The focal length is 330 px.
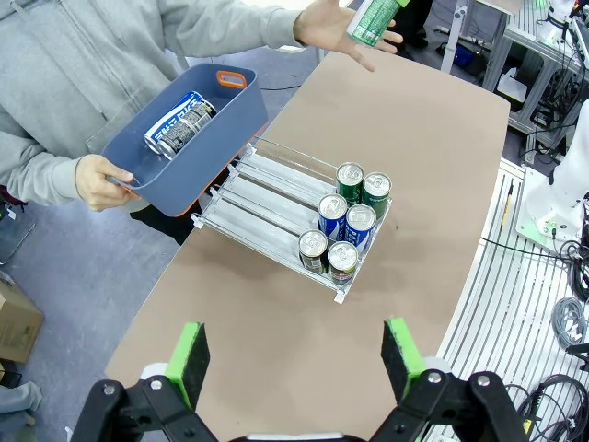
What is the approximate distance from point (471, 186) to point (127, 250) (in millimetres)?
1753

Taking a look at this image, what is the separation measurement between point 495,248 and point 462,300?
7.24 inches

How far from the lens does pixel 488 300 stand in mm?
731

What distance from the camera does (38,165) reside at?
47.0cm

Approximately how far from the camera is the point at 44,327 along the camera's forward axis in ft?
5.16

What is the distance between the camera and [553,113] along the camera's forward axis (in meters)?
1.59

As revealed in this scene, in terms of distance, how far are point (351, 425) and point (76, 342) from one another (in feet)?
5.60

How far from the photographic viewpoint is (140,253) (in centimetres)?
172.9

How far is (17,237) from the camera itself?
1904 mm

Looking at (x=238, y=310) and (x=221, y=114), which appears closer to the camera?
(x=221, y=114)

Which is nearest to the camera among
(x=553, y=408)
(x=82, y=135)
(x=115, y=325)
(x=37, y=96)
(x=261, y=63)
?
(x=37, y=96)

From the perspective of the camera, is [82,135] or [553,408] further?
[553,408]

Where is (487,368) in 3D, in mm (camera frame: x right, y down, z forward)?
(464, 353, 659)

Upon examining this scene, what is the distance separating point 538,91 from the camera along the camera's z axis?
4.496 feet

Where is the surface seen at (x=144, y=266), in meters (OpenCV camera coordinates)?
(-0.845, 0.238, 1.696)

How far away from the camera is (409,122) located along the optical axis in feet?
2.68

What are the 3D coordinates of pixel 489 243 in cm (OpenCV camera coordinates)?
(52.2, 5.4, 79.4)

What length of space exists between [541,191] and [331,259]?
671mm

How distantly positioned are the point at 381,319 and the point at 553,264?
58.3cm

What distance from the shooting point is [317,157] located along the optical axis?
0.80 metres

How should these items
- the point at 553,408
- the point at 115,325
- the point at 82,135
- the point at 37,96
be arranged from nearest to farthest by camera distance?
the point at 37,96 < the point at 82,135 < the point at 553,408 < the point at 115,325

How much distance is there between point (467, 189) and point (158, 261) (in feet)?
5.09

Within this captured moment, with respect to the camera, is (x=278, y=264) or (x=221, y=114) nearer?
(x=221, y=114)
